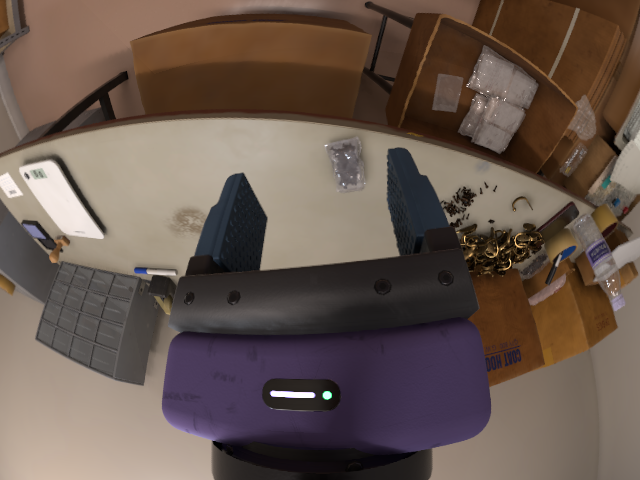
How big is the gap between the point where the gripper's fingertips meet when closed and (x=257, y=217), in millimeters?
38

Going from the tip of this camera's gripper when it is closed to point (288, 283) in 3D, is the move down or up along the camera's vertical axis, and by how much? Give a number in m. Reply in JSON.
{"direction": "down", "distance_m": 0.041}

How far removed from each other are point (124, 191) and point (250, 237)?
34.8cm

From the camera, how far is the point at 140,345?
531 mm

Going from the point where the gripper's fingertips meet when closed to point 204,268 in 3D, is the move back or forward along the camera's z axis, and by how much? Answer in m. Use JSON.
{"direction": "back", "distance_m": 0.044}

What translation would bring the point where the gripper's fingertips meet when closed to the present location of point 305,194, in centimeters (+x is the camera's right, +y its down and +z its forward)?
(-2.0, -3.3, 20.2)

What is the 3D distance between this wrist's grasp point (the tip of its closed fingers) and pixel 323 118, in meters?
0.16

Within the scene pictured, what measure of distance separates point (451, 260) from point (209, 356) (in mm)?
73

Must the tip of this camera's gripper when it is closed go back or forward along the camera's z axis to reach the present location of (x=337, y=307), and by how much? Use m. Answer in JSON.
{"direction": "back", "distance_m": 0.066}

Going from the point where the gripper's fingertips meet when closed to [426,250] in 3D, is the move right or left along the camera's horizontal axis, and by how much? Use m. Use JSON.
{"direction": "right", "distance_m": 0.035}

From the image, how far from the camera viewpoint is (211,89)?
409mm

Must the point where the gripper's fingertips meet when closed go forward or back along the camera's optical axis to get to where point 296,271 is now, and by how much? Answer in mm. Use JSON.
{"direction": "back", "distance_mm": 58}

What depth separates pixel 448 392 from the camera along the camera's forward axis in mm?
43

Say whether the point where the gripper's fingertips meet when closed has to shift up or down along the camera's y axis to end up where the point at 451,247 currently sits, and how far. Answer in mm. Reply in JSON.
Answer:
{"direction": "down", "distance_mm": 31}

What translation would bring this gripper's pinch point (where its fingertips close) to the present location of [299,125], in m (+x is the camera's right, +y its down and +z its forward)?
(-0.022, -0.095, 0.116)

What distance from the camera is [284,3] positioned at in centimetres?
56.2

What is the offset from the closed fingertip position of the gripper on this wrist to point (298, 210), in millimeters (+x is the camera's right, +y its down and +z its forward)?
(-31, -14, 228)

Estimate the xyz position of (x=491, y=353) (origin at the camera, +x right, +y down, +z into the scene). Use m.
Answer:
(0.351, 0.232, 0.379)

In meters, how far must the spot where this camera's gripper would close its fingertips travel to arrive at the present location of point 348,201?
0.22

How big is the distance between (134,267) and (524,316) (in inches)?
39.44
